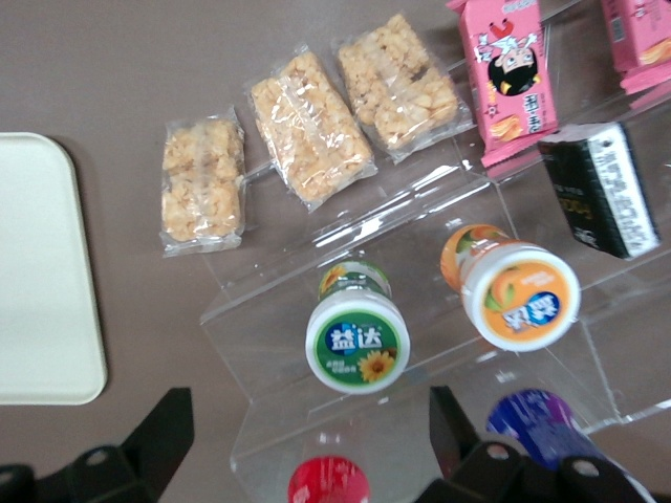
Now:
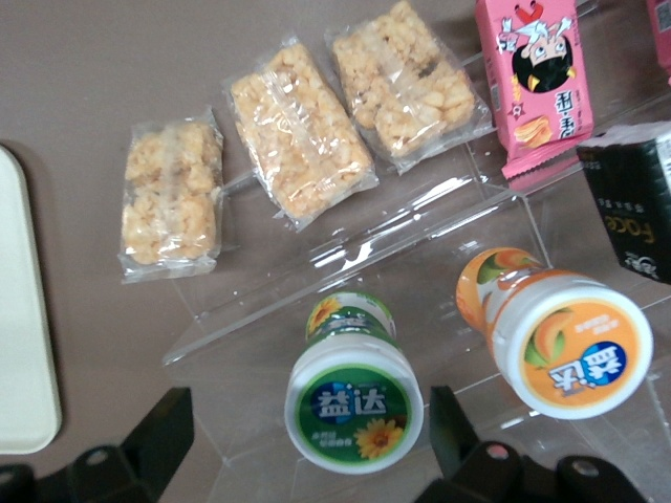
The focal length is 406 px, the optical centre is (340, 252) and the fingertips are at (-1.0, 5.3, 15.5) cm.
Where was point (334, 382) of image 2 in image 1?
[342, 323]
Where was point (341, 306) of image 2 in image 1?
[347, 272]
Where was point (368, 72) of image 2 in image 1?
[368, 77]
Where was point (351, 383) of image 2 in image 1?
[355, 323]
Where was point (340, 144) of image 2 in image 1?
[345, 139]
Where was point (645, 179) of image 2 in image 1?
[582, 169]
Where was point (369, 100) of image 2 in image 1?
[369, 100]
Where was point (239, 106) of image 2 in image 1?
[258, 106]
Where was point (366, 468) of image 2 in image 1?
[367, 389]
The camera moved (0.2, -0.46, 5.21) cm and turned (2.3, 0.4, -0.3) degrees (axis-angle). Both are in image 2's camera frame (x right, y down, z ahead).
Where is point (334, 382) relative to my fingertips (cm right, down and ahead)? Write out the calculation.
Match in image 1: (342, 323)
Lens distortion: small
Corrected for the turn = (342, 323) rotated by (-2.3, -0.4, 0.3) degrees = (339, 340)
Parallax in y = 340 - 382 = -42 px
Pixels from centre = 340 - 252 = 88 px
Depth = (focal length · move down - pixels from centre · move ahead) / parallax = (406 · (-0.46) - 88 · 5.21) / (-42) = (-186.76 - 458.48) / (-42) = -645.24 / (-42) = 15.4 cm
Right of the camera = (x - centre x) · depth / focal length = (334 - 340) · 15.4 / 406 = -0.2 cm
Down from the camera = (y - centre y) · depth / focal length = (382 - 252) · 15.4 / 406 = 4.9 cm
From the fingertips = (right, down, depth) - fingertips = (-0.2, 4.9, 15.4) - (-1.0, 5.3, 15.5) = (0.8, -0.4, -0.1) cm
Between the fingers? yes
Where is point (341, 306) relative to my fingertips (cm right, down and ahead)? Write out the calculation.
Match in image 1: (347, 272)
Lens distortion: small
Corrected for the turn = (347, 272) rotated by (-2.3, -0.4, 0.3) degrees = (344, 288)
Parallax in y = 288 - 306 = -18 px
Pixels from centre = 288 - 252 = 36 px
Depth = (focal length · move down - pixels from centre · move ahead) / parallax = (406 · (-0.46) - 36 · 5.21) / (-18) = (-186.76 - 187.56) / (-18) = -374.32 / (-18) = 20.8 cm
Right of the camera = (x - centre x) · depth / focal length = (341 - 340) · 20.8 / 406 = 0.1 cm
Down from the camera = (y - centre y) · depth / focal length = (306 - 252) · 20.8 / 406 = 2.8 cm
From the fingertips = (right, down, depth) - fingertips = (0.1, 2.8, 20.8) - (-1.0, 5.3, 15.5) = (1.1, -2.5, 5.3) cm
Between the fingers? no
